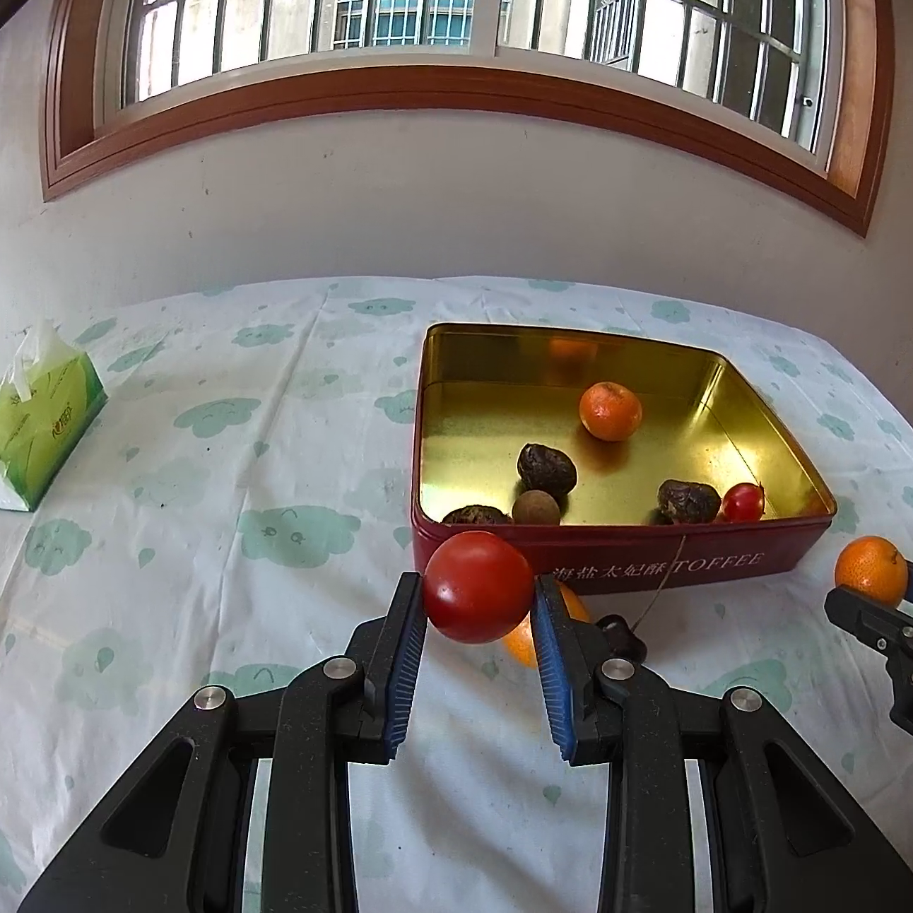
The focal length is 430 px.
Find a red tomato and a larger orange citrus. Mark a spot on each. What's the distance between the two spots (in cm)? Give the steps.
Red tomato: pixel (475, 579), depth ~ 10.7 cm
Larger orange citrus: pixel (515, 649), depth ~ 15.9 cm
Difference across the image ~ 4.5 cm
Depth difference = 15.9 - 10.7 = 5.2 cm
Total distance = sqrt(difference across the image**2 + depth difference**2) = sqrt(4.5**2 + 5.2**2) = 6.9 cm
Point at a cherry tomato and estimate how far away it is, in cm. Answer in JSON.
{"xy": [743, 502], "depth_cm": 22.4}
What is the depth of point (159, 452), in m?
0.241
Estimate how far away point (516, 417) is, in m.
0.293
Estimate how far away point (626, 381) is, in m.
0.324
